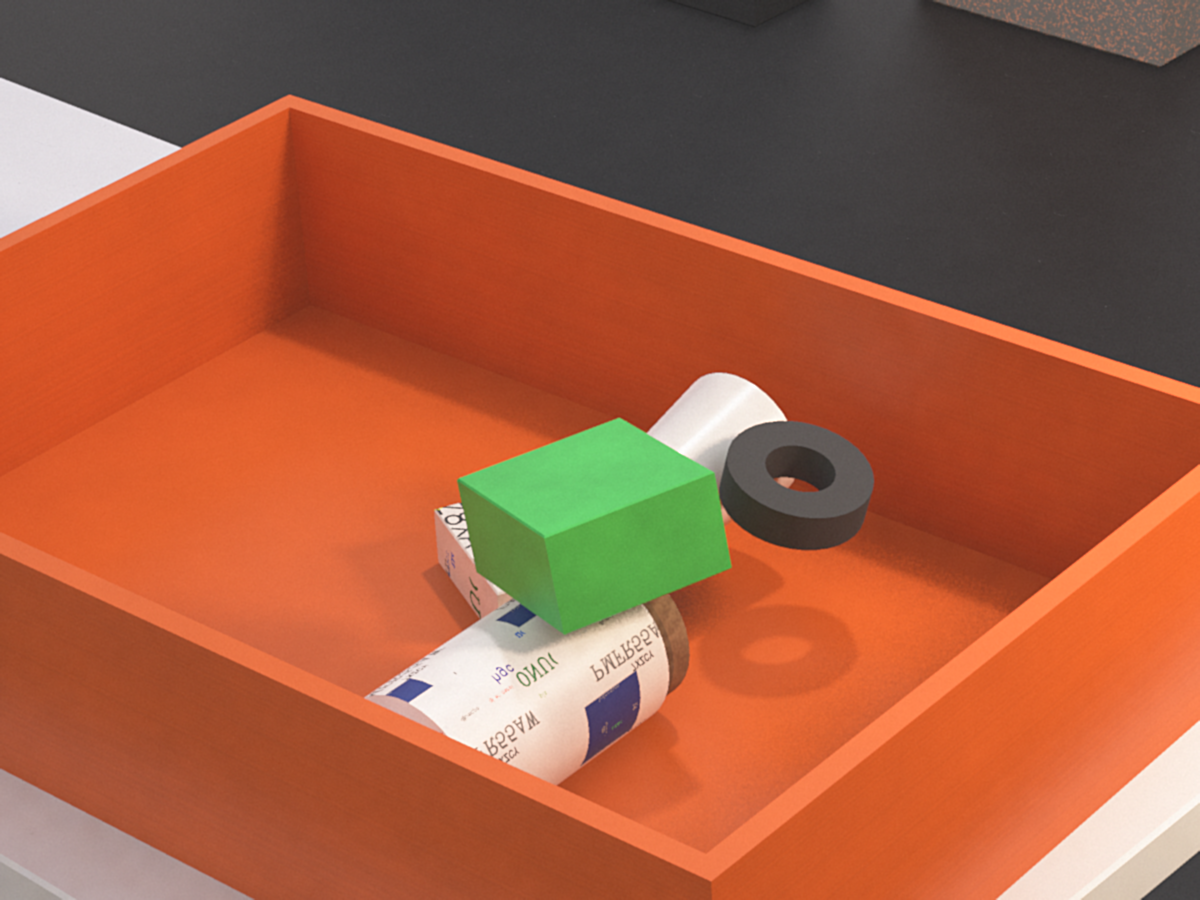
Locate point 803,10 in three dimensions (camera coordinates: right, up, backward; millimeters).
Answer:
(237, 511, -3989)

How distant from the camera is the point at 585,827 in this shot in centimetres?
124.2

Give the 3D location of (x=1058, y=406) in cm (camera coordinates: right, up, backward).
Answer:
(20.5, 1.9, -153.5)

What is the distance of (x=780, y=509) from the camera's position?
4.913ft

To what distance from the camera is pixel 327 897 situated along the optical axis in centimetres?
137.2

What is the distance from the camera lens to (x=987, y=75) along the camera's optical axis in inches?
149.81

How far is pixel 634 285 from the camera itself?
5.519 ft

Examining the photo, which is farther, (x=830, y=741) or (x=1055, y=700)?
(x=830, y=741)

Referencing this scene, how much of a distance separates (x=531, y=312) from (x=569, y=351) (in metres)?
0.029

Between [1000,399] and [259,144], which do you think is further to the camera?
[259,144]

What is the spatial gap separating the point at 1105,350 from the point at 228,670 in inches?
79.03

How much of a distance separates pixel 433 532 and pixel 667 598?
20.8 cm

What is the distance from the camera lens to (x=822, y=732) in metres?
1.486

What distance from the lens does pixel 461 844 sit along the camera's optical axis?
1.297 metres

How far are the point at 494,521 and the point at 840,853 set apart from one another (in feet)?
0.805

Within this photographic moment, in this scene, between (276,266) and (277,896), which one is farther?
(276,266)

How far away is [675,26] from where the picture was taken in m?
3.967

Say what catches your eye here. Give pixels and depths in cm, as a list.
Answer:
- box (594, 524): 140.5 cm
